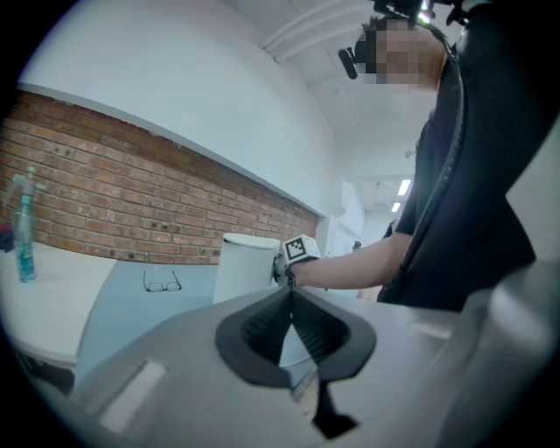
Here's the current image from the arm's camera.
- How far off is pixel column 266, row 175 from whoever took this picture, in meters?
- Around 0.975 meters.
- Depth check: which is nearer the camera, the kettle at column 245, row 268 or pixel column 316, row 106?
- The kettle at column 245, row 268.
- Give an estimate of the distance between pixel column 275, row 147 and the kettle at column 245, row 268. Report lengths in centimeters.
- Around 103.7 centimeters.
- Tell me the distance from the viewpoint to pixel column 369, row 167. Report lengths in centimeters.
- Around 169.9 centimeters.
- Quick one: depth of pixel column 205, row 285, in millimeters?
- Around 505 millimeters.
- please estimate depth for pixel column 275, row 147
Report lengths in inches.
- Around 40.1 inches.
